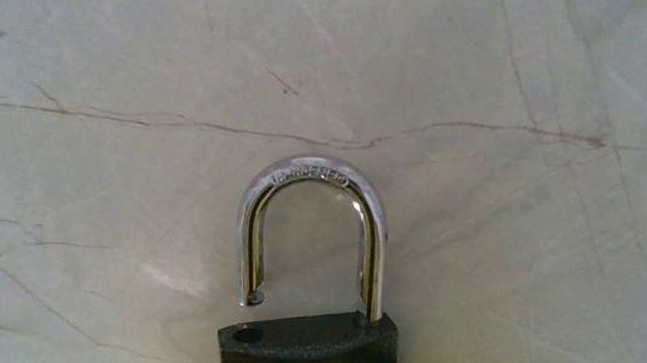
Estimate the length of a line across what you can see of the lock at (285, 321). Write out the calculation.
Physical size ≈ 2.8 cm
Edge pixels: (232, 325), (383, 314)
Apparent size = √((383 − 232)² + (325 − 314)²) = 151 px
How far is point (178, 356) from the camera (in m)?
0.10
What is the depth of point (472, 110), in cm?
8.0
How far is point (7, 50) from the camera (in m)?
0.09
